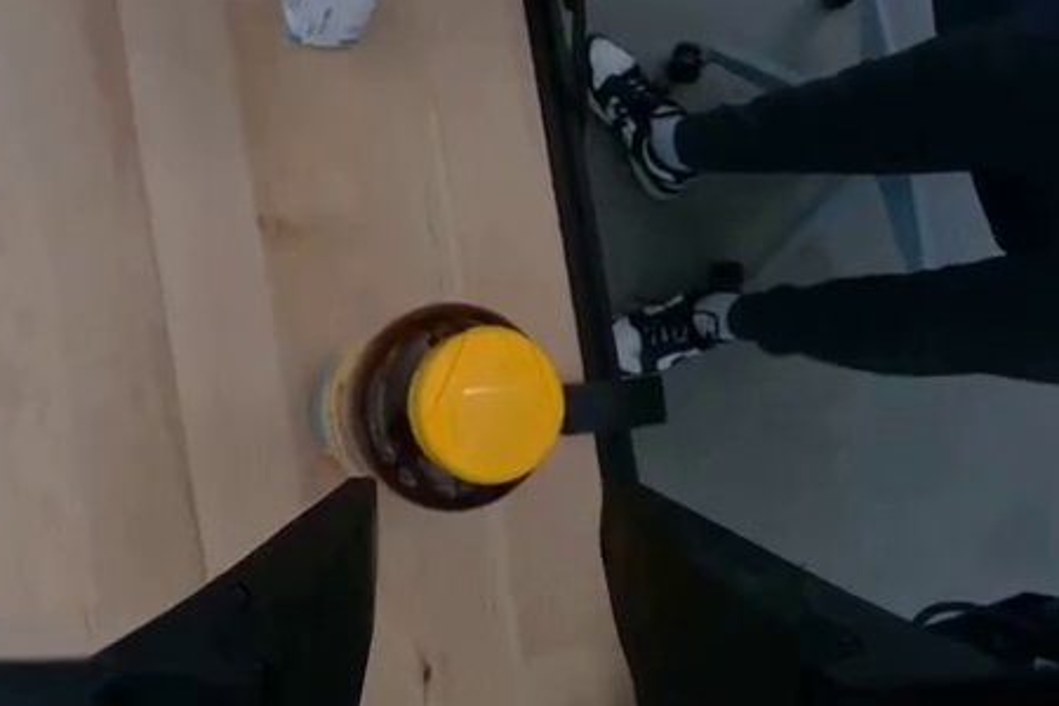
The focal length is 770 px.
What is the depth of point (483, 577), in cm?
37.3
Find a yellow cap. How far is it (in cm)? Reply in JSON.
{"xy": [483, 391], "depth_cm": 23.0}
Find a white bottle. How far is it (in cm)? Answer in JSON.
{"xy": [337, 5], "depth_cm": 32.2}
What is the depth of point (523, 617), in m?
0.378
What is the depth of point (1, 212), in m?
0.316
